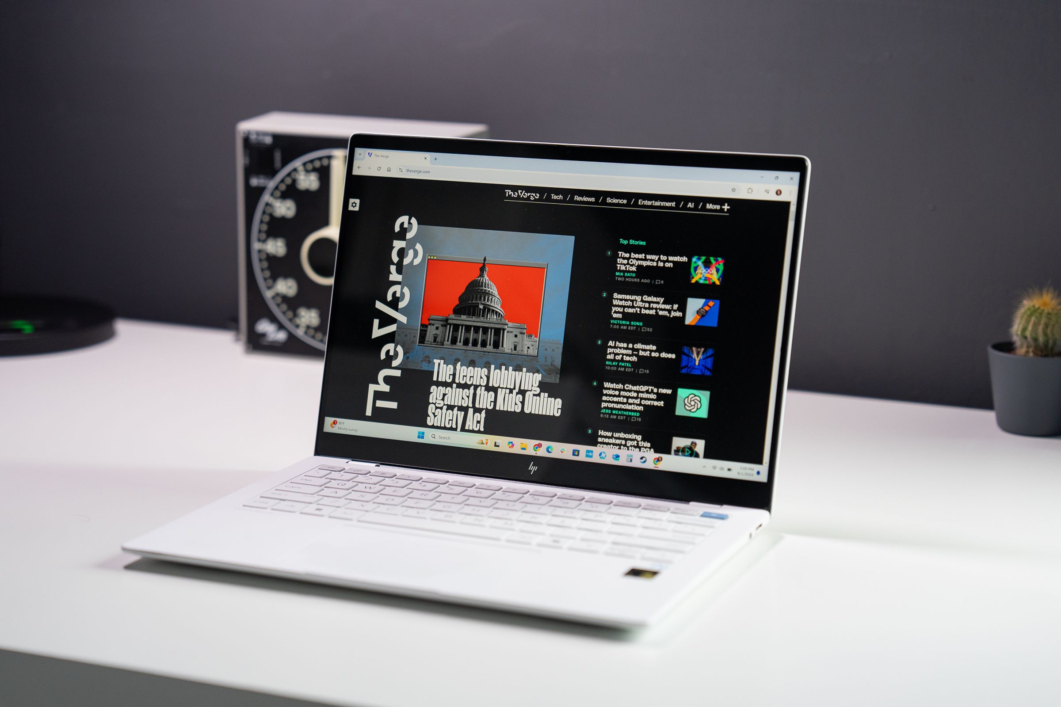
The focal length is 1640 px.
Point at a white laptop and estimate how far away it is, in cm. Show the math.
Position in the image: (532, 378)
Endpoints: (160, 559), (802, 214)
Apparent size = √((802 − 160)² + (559 − 214)²) = 729 px
Real size ≈ 44.8 cm
Distance from the camera = focal length × real size ÷ apparent size = 1640 × 44.8 ÷ 729 = 100.8 cm
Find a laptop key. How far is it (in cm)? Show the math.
Position in the image: (434, 526)
Endpoints: (359, 518), (506, 534)
Apparent size = √((506 − 359)² + (534 − 518)²) = 148 px
Real size ≈ 8.3 cm
Distance from the camera = focal length × real size ÷ apparent size = 1640 × 8.3 ÷ 148 = 92.0 cm
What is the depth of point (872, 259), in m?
1.318
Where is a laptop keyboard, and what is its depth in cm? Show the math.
Position in the image: (494, 511)
Endpoints: (252, 498), (710, 532)
Apparent size = √((710 − 252)² + (532 − 498)²) = 459 px
Real size ≈ 26.5 cm
Distance from the camera = focal length × real size ÷ apparent size = 1640 × 26.5 ÷ 459 = 94.7 cm
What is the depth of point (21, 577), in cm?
87.3
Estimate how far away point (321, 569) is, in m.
0.860
